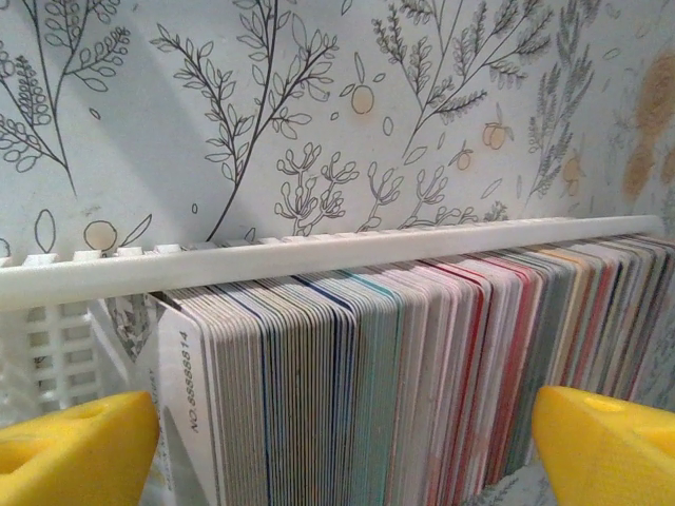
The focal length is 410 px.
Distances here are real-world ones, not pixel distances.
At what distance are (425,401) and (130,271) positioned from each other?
3.13 inches

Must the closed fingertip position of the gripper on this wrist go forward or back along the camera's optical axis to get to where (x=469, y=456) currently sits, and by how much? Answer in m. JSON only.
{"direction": "forward", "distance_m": 0.038}

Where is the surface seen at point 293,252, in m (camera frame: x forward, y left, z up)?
(0.094, 0.011, 0.000)

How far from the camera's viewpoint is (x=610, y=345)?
161mm

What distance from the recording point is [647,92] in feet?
0.717

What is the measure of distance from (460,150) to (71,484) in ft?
0.512

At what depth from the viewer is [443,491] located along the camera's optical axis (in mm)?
130

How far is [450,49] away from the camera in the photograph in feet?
0.484

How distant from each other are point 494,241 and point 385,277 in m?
0.046

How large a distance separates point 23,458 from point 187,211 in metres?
0.069

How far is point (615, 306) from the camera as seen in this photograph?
152 mm

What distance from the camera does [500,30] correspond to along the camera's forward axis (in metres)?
0.156

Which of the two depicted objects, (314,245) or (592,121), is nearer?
(314,245)

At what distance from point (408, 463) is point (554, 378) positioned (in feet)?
0.217

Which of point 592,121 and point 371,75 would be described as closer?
point 371,75

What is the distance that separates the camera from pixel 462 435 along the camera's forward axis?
12.5 centimetres

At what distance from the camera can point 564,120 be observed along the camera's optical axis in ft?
0.629

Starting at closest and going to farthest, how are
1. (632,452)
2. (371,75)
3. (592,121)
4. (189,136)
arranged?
(632,452), (189,136), (371,75), (592,121)

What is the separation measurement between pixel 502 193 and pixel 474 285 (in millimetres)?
94

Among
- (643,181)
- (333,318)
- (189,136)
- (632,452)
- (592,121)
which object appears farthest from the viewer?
(643,181)

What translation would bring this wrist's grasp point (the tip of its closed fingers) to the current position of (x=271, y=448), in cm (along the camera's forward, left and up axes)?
(-0.6, 1.6, -0.6)

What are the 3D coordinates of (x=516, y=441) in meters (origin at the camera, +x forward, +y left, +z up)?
(0.145, -0.062, -0.067)

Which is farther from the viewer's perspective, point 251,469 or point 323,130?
point 323,130

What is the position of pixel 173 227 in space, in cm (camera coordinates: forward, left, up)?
(11.9, 4.8, 0.7)

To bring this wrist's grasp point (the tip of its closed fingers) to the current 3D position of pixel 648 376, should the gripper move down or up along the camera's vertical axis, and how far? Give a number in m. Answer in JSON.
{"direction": "down", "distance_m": 0.074}

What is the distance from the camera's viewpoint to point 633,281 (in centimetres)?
15.3

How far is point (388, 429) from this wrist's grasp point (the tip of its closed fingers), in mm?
19
